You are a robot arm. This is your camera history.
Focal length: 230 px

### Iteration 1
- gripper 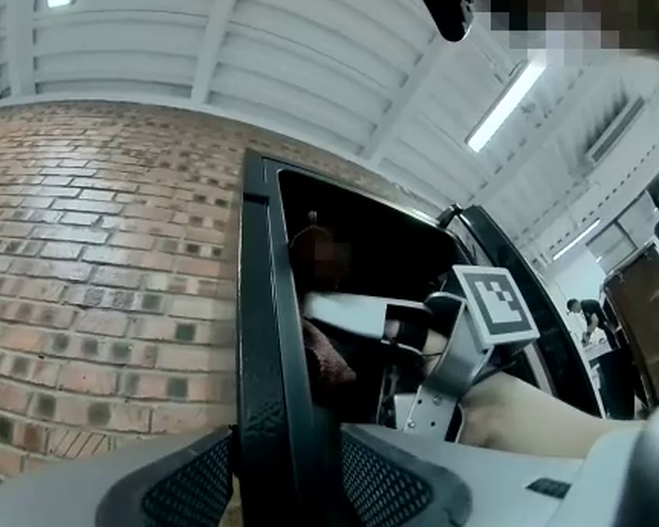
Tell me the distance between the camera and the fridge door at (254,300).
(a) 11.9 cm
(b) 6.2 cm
a
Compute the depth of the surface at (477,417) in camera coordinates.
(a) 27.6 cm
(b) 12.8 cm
b
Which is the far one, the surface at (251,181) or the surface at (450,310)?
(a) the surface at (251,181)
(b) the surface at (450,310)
a
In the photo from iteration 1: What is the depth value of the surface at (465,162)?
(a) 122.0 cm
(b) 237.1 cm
b

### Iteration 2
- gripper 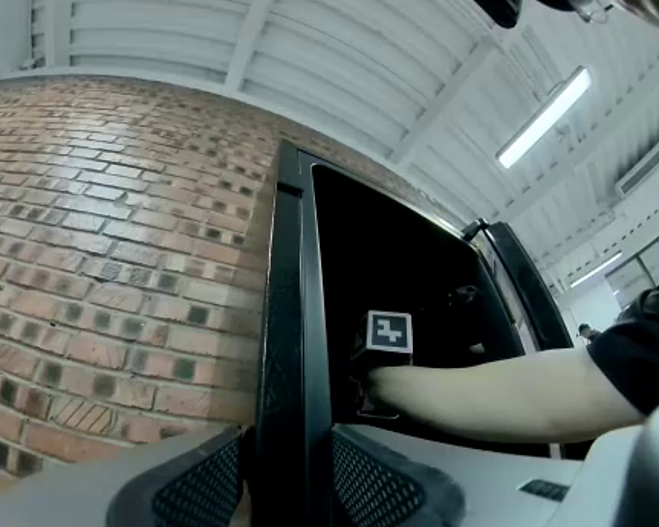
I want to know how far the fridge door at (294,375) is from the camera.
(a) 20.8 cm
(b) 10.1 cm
b
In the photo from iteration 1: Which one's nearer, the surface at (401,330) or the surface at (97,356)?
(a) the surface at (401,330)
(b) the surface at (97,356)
a
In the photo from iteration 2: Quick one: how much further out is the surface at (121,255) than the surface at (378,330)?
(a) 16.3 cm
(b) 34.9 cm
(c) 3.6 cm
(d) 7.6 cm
d

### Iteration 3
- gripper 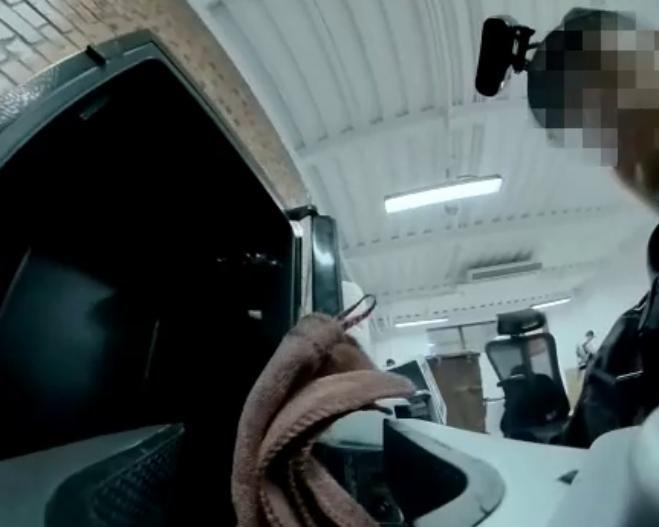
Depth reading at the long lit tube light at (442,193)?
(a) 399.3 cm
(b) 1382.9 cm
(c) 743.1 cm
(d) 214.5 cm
d

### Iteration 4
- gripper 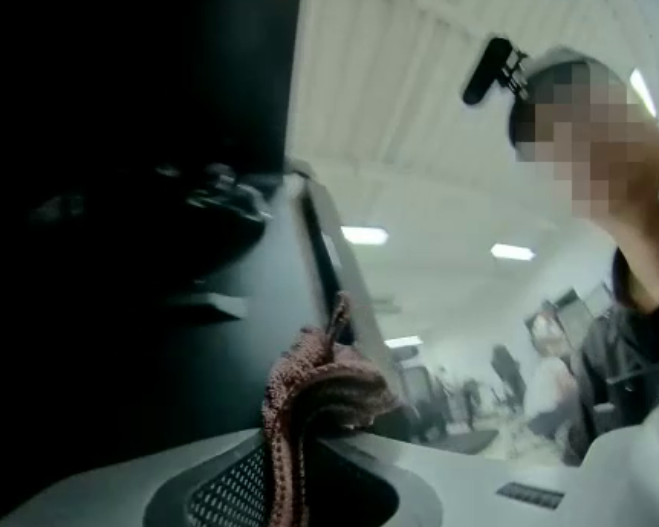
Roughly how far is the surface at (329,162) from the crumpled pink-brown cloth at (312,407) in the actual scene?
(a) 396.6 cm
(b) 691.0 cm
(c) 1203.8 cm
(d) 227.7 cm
d
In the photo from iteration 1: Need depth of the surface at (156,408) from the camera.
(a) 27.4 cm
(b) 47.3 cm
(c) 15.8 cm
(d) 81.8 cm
a

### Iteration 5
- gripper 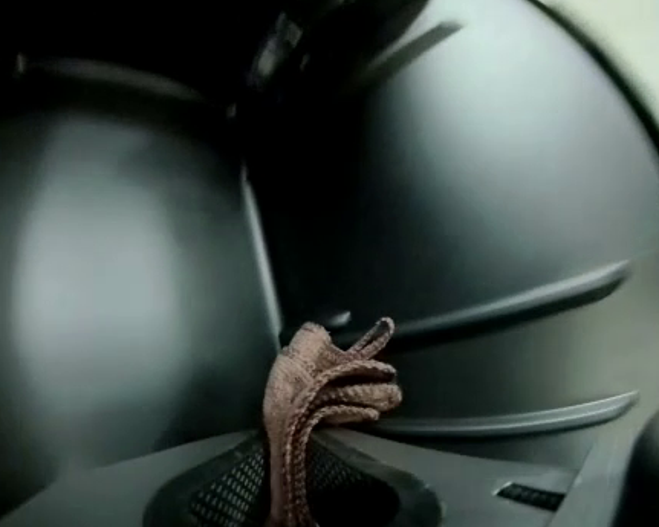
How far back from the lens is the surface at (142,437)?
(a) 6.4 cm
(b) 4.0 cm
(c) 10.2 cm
c
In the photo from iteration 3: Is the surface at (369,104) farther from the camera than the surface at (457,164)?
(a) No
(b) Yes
a
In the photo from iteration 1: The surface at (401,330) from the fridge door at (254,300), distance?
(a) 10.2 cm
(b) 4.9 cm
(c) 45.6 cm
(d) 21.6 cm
a
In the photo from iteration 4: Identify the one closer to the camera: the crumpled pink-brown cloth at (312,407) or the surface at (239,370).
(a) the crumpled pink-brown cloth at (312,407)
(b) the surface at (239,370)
a
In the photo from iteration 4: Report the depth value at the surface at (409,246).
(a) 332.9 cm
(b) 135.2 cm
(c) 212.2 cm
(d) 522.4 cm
a
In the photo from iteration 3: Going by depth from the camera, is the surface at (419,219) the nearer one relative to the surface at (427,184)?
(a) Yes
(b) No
b
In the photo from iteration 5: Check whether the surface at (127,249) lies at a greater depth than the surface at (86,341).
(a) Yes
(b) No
a
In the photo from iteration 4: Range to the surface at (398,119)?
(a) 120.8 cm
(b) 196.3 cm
b
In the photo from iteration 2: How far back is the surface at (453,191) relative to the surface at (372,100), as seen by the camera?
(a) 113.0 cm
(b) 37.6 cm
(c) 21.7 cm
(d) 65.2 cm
d
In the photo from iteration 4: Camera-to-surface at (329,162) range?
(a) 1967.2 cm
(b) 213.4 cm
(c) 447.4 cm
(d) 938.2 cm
b
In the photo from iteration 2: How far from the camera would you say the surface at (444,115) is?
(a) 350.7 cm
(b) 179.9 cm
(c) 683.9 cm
b
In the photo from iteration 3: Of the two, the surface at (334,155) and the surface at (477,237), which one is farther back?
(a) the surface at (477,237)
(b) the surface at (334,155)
a
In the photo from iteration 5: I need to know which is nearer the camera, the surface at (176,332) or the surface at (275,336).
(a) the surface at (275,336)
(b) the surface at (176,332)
b
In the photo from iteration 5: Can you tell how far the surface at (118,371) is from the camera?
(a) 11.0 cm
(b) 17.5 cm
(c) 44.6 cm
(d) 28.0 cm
a
